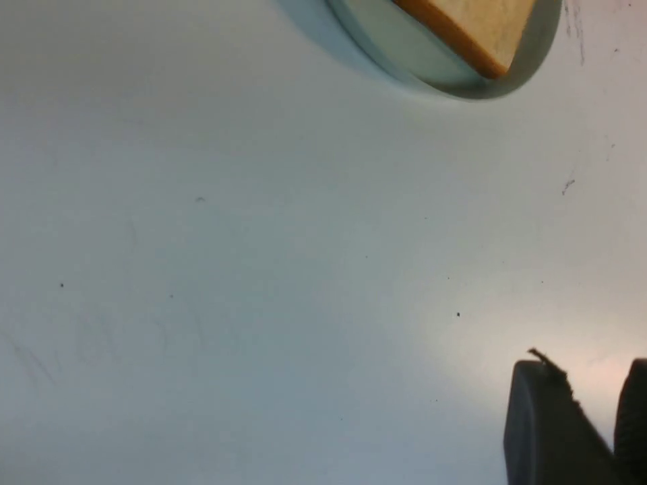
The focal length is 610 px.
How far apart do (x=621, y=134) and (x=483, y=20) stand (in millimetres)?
179

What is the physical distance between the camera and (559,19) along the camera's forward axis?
38.9 centimetres

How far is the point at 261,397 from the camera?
25.4 centimetres

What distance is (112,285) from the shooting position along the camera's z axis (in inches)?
8.76

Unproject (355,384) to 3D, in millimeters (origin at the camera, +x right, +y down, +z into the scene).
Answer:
(15, 66, 282)

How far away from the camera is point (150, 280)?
0.230m

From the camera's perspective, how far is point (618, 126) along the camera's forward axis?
42.3 centimetres

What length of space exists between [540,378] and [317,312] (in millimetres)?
173

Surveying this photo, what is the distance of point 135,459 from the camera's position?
0.738ft

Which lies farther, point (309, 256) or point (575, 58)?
point (575, 58)

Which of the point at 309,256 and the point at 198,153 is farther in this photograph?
the point at 309,256

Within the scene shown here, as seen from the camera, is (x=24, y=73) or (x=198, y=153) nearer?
(x=24, y=73)

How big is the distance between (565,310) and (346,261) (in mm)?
175

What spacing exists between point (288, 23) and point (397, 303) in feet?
0.457

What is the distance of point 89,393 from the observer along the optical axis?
217 mm

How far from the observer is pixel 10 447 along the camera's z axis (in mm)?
203

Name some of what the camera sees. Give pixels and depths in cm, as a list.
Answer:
- plate [403,54]: 30.1 cm

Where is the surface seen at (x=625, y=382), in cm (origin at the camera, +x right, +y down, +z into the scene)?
(5.4, 2.5, 10.6)
